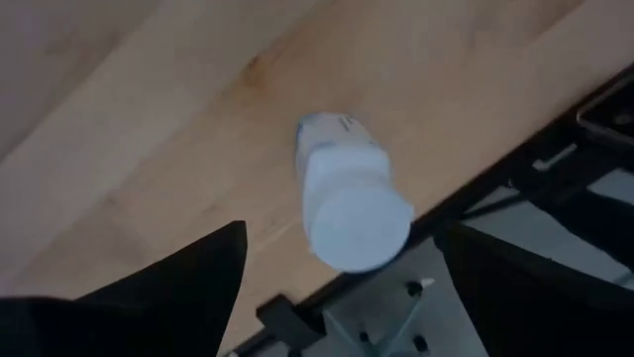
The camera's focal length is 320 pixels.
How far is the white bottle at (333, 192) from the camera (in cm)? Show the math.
True span ≈ 3.7 cm
Endpoints: (302, 197), (392, 185)
Apparent span = √((392 - 302)² + (197 - 185)²) = 91 px
Distance from the camera = focal length × true span / apparent span = 320 × 3.7 / 91 = 13.0 cm
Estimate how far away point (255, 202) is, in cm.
20.7
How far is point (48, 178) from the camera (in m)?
0.178
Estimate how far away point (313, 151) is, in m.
0.140
